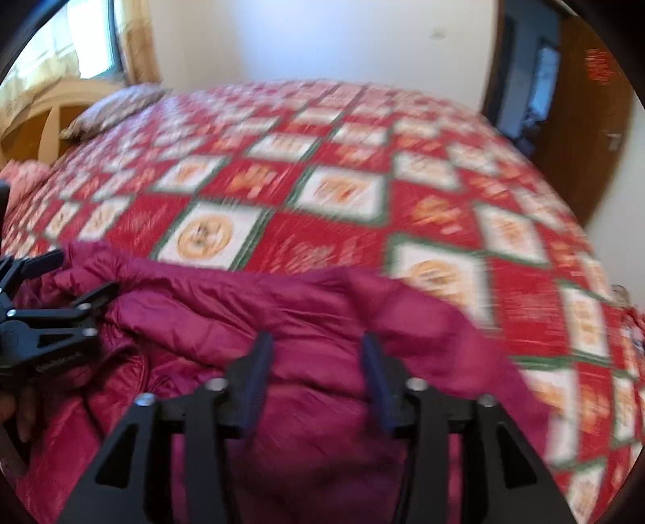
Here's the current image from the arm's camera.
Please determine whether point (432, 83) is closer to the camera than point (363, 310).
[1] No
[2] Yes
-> 1
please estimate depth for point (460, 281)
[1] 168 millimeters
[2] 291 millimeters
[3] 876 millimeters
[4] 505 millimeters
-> 1
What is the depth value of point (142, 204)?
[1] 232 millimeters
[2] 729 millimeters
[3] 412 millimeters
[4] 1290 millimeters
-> 1
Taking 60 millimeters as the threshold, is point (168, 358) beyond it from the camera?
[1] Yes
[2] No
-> 1
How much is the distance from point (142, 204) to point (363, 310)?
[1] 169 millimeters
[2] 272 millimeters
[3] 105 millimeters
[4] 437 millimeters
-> 2
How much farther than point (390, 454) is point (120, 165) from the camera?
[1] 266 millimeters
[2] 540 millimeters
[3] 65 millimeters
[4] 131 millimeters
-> 1
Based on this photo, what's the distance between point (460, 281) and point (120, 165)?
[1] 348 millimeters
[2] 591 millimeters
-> 2
